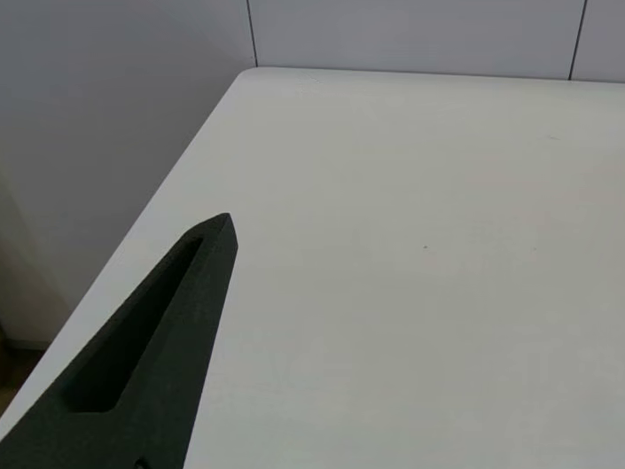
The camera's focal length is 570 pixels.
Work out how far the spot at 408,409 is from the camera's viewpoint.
The depth is 13.0 in.
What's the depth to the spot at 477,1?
Maybe 25.2 in.
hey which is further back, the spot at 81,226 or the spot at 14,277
The spot at 14,277, by depth.
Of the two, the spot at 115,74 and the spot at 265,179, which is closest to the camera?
The spot at 265,179 is closest.
